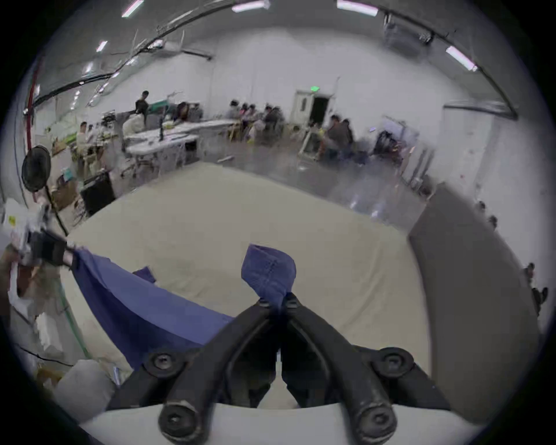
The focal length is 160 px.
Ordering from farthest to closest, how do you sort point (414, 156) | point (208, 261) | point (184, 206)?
point (414, 156), point (184, 206), point (208, 261)

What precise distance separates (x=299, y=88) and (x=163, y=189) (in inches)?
261.98

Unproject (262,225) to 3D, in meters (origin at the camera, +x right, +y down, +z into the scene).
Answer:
(-0.090, 0.014, 0.925)

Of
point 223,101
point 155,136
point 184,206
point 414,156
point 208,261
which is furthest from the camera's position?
point 223,101

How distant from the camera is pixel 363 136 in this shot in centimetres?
519.5

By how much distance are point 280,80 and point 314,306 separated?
755.0cm

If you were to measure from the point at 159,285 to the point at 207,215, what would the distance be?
1.598 ft

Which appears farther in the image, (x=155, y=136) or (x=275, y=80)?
(x=275, y=80)

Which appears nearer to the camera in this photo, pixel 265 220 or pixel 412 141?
pixel 265 220

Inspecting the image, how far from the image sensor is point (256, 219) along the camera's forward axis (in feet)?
3.132

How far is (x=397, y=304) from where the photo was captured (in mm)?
627

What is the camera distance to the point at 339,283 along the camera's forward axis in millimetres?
699

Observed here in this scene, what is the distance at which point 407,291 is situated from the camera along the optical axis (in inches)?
27.56

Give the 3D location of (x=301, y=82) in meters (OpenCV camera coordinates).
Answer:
(0.906, -5.476, 4.868)

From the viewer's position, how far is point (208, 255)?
2.183 ft

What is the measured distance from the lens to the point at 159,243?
632mm

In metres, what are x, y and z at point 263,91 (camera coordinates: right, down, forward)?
(-0.633, -5.510, 5.514)

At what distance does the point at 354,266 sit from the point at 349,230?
354mm

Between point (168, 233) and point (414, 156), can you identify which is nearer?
point (168, 233)

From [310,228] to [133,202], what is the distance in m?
1.178

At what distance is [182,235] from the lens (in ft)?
2.339

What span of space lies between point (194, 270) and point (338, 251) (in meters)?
0.738

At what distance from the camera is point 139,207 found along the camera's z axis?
779mm
